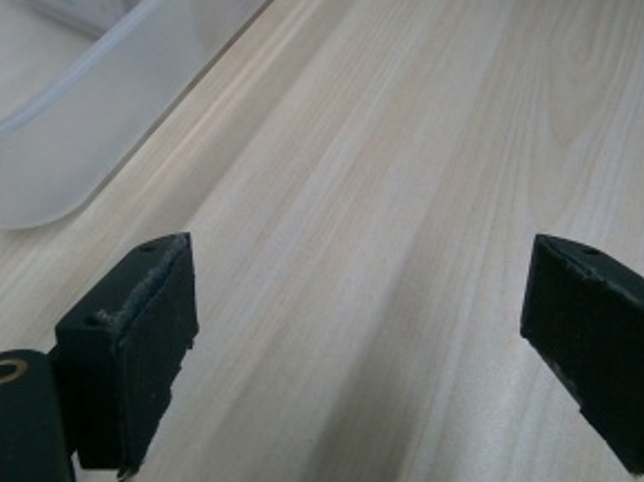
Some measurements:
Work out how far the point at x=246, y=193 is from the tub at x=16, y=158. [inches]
2.7 in

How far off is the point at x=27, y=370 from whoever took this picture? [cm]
6.2 cm

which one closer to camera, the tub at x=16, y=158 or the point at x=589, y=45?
The tub at x=16, y=158

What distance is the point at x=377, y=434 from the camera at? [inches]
5.1 in

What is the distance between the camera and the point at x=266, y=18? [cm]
20.1 cm

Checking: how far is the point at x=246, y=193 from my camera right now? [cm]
16.1 cm

